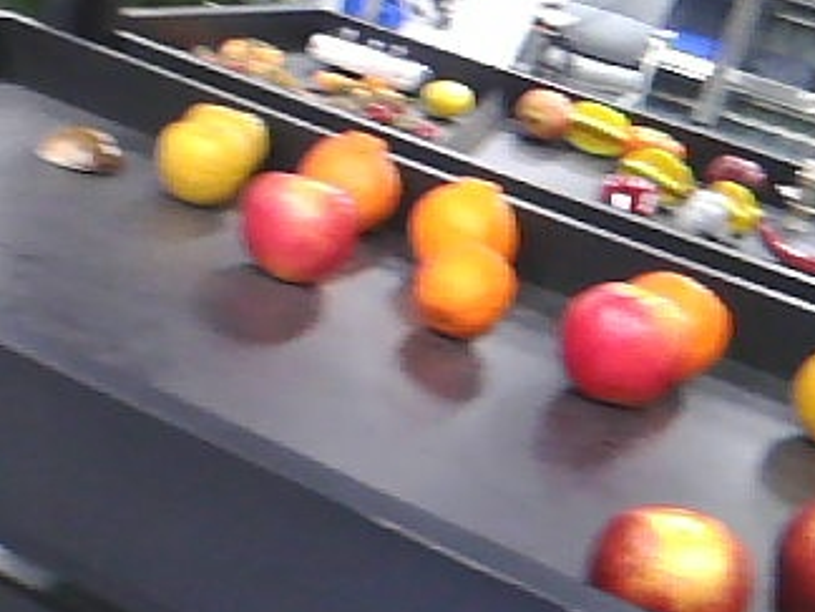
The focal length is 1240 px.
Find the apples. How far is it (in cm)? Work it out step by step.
Pixel: (675, 565)
Edges: (604, 530), (751, 596)
Span in pixels = √((751 − 604)² + (596 − 530)²) = 161 px
Physical span ≈ 7.4 cm
Distance from the camera = focal length × physical span / span in pixels = 1240 × 7.4 / 161 = 57.0 cm
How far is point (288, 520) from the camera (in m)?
0.581
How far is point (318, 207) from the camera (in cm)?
100.5
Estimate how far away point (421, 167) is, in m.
1.252
